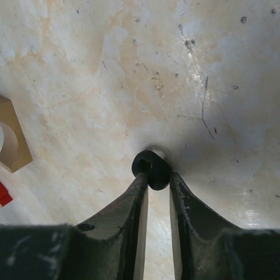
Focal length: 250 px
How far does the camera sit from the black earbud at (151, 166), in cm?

14.9 cm

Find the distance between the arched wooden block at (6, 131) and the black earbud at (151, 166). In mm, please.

185 mm

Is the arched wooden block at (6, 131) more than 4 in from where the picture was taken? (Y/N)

Y

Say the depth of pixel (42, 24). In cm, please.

15.8 cm

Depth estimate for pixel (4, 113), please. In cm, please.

24.4 cm

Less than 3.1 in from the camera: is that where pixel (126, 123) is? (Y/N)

N

